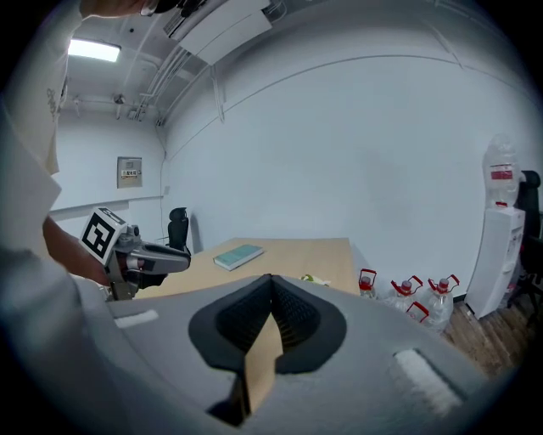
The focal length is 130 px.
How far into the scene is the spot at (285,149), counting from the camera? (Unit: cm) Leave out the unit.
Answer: 89.5
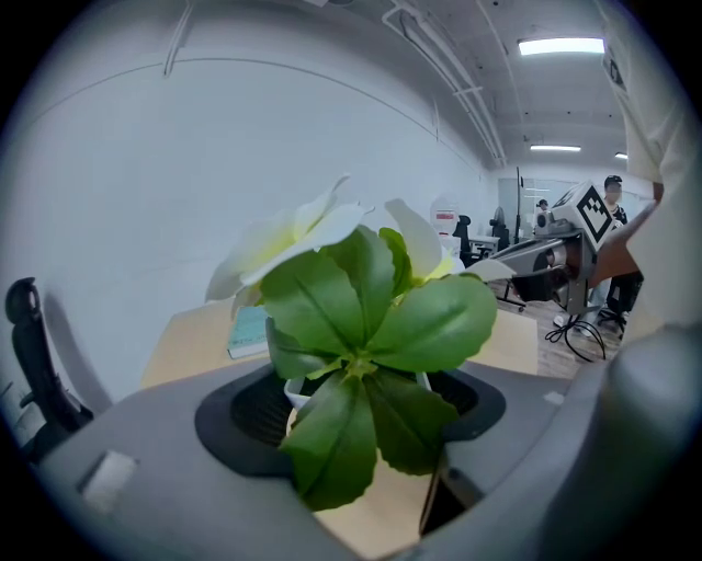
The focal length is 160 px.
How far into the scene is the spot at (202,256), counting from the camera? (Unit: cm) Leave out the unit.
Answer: 59.4
